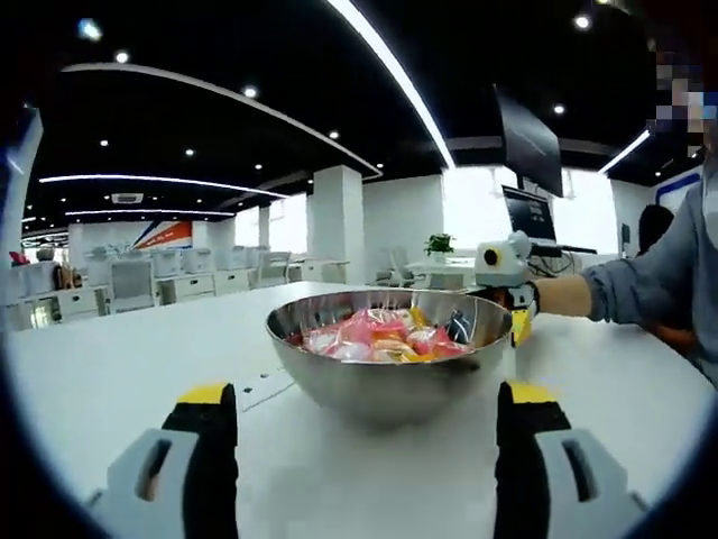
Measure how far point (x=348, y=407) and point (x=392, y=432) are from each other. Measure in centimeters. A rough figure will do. 7 cm.
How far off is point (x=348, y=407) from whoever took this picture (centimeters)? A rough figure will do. 12 cm.
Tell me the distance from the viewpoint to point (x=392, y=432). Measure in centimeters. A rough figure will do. 16 cm.
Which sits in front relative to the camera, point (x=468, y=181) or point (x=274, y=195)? Point (x=468, y=181).
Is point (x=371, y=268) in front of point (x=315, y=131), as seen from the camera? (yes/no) No.
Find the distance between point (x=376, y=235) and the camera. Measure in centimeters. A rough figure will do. 538 cm.
